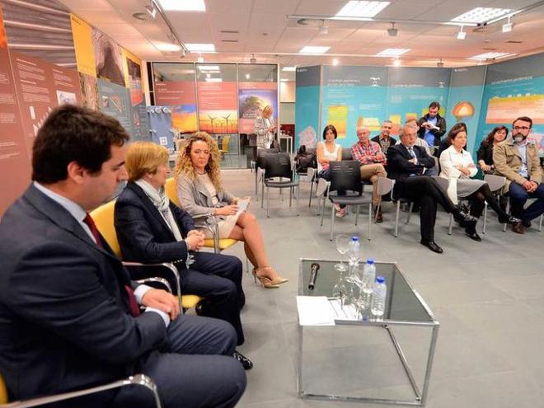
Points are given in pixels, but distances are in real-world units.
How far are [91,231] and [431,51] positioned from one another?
9145mm

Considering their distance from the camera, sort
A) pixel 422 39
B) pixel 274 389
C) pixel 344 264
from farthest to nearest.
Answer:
1. pixel 422 39
2. pixel 344 264
3. pixel 274 389

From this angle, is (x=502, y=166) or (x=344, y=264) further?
(x=502, y=166)

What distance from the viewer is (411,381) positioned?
69.3 inches

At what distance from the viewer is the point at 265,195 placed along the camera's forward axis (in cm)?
584

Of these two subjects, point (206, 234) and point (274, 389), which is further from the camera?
point (206, 234)

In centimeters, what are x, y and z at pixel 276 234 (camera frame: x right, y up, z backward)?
(6, -37, -396)

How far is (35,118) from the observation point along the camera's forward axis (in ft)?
11.6

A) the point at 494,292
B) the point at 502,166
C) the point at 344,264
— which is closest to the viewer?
the point at 344,264

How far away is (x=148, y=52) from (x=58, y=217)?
27.0ft

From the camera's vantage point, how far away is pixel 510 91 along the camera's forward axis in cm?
605

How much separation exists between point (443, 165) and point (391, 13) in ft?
9.59

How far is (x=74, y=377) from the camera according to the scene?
0.95 m

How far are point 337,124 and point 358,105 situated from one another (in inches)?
23.9

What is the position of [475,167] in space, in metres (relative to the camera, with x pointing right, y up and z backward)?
(2.51, 0.45, -4.02)

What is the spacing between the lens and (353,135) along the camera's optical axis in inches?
290

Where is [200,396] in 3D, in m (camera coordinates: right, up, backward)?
(-0.24, -0.65, -1.10)

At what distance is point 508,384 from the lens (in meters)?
1.74

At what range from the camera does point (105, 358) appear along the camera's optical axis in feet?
3.05

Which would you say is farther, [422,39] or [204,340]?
[422,39]

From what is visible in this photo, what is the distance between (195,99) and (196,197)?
6967mm

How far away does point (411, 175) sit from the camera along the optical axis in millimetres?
4107

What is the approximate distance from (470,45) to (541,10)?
2.40m
